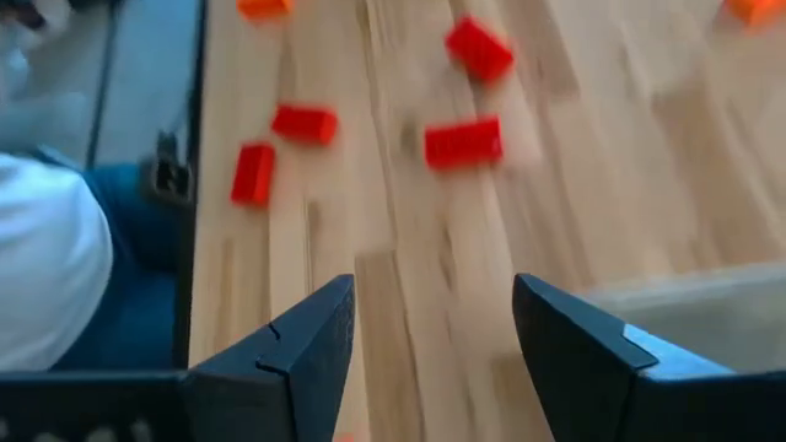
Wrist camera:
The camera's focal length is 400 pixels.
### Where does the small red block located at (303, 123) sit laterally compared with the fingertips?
Relative to the jaws, the side-to-side position of the small red block located at (303, 123) is 11 centimeters to the left.

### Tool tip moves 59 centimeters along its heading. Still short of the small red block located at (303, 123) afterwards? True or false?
False.

